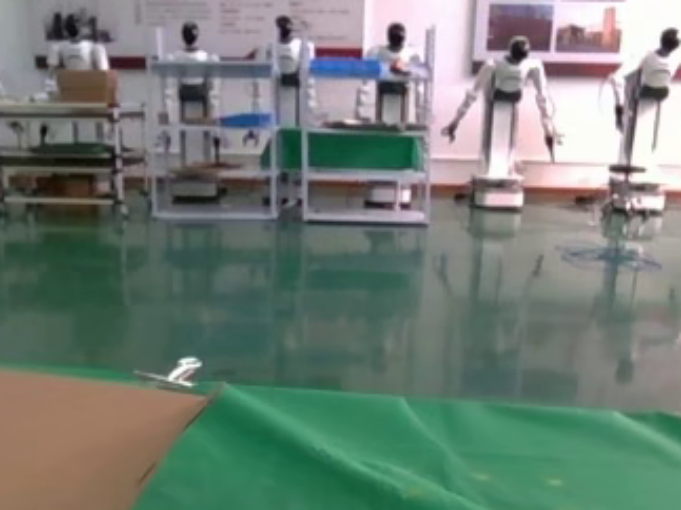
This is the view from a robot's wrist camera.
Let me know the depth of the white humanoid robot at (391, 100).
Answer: Around 495.8 cm.
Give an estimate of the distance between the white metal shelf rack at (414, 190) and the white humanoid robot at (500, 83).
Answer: Around 83.4 cm.
